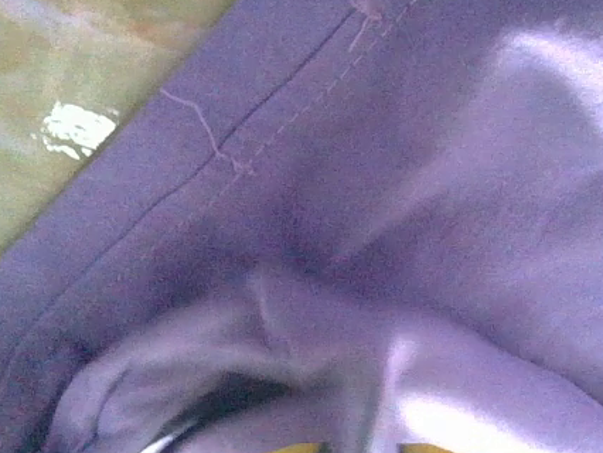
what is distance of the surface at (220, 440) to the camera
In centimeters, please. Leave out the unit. 12.1
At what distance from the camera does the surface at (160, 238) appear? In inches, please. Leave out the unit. 4.5
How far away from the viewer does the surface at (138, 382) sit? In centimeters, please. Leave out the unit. 12.0
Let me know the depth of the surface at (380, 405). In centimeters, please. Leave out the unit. 11.5
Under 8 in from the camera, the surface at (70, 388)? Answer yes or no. yes
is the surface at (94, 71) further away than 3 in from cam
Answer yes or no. yes
